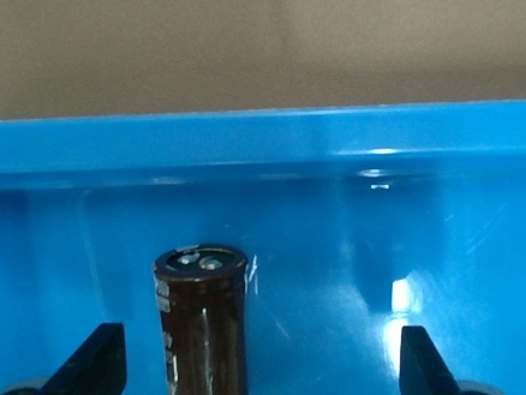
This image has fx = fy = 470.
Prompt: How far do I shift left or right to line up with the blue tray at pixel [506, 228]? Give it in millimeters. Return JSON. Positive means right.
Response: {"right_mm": 84}

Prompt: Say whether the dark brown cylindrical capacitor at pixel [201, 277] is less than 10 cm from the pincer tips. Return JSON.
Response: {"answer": true}

